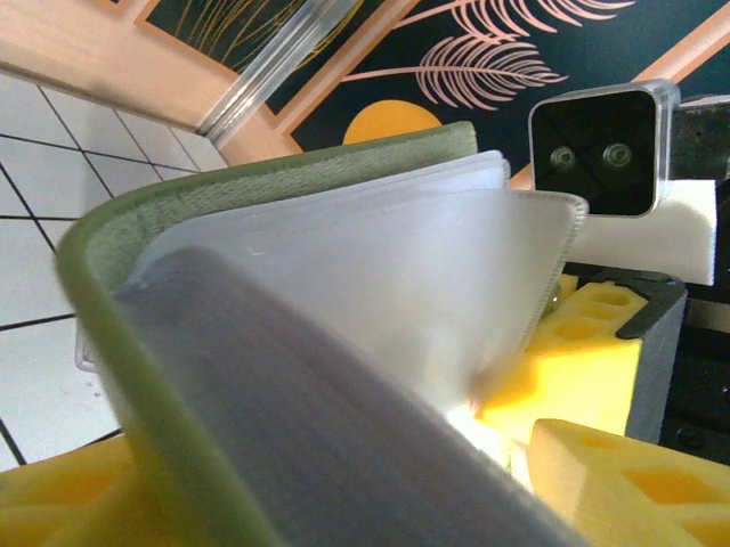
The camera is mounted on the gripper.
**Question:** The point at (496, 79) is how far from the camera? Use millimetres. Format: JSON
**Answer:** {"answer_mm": 683}

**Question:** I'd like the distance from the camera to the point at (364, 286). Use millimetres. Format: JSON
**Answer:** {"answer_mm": 123}

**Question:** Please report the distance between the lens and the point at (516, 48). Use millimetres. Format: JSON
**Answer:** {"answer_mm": 670}

